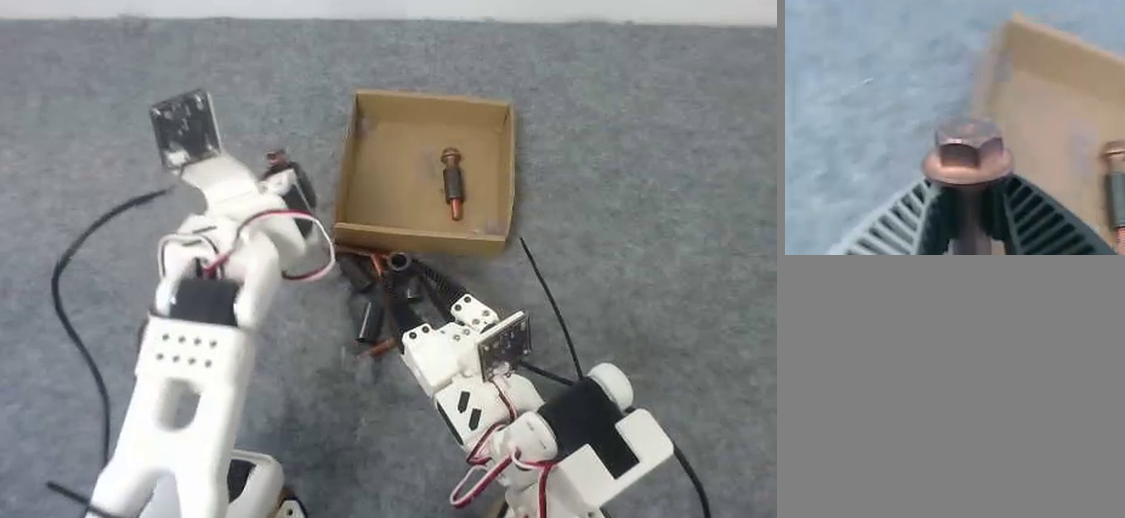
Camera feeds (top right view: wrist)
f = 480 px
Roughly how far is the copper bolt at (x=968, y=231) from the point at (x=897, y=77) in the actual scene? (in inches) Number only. 7.9
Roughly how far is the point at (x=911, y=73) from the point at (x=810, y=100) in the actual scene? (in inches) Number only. 2.5
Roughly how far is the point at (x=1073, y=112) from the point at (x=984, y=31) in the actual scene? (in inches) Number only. 3.4
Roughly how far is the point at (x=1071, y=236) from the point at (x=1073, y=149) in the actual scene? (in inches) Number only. 9.2
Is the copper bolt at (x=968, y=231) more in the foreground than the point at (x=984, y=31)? yes
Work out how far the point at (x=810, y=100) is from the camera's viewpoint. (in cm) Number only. 28.0
